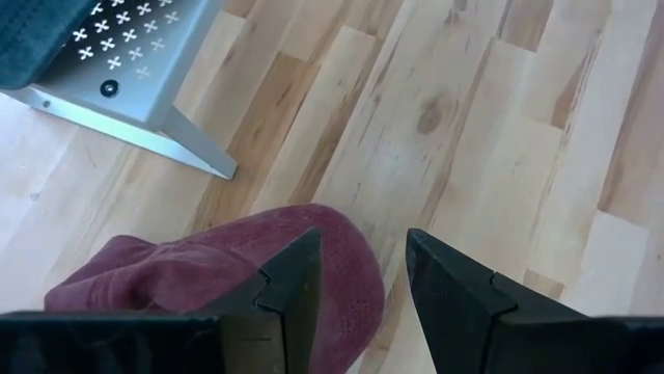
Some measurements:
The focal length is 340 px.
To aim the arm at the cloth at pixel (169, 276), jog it 0.11 meters to the left and 0.06 meters down.
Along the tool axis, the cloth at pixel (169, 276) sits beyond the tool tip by 0.07 meters.
